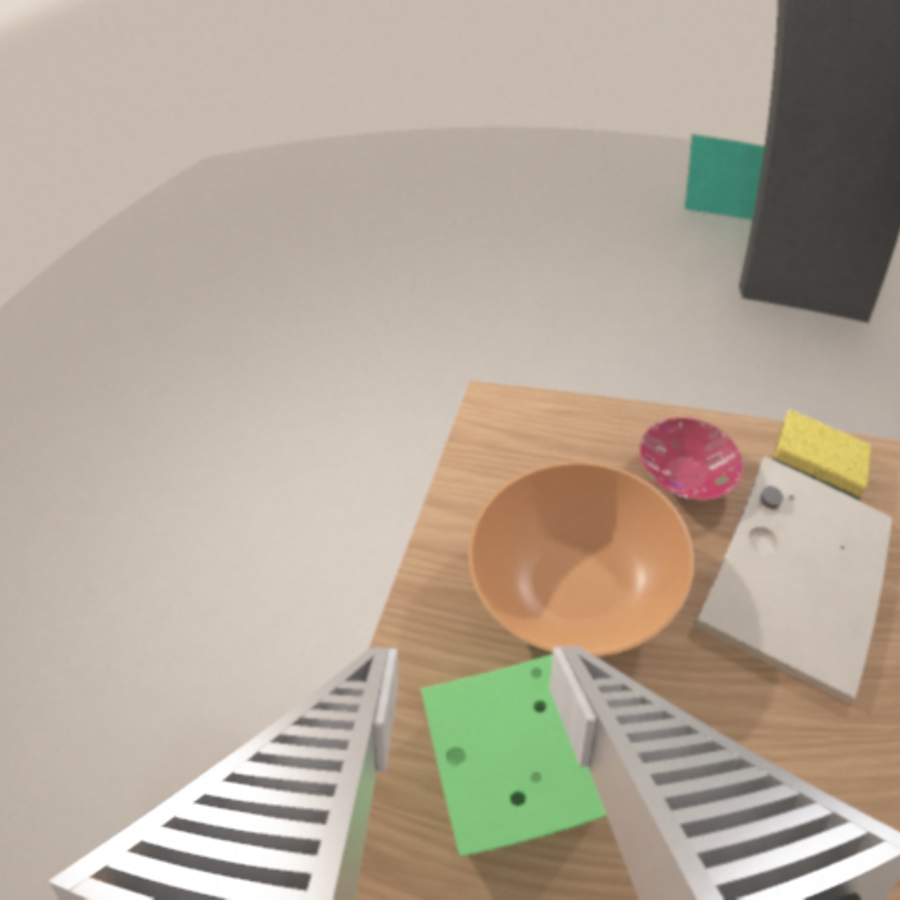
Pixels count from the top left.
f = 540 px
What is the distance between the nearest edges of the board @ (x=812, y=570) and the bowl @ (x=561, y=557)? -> ~0.036 m.
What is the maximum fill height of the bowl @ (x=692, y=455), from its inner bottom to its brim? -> ~0.027 m.
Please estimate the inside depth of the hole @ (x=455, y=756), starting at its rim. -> ~0.005 m.
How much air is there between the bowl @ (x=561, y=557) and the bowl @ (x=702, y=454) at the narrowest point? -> ~0.033 m.
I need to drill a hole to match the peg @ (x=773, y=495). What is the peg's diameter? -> ~0.023 m.
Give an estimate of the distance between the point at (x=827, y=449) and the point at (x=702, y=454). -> ~0.150 m.
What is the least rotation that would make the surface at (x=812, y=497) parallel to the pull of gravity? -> ~90 deg.
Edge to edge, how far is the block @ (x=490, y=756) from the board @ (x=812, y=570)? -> ~0.132 m.
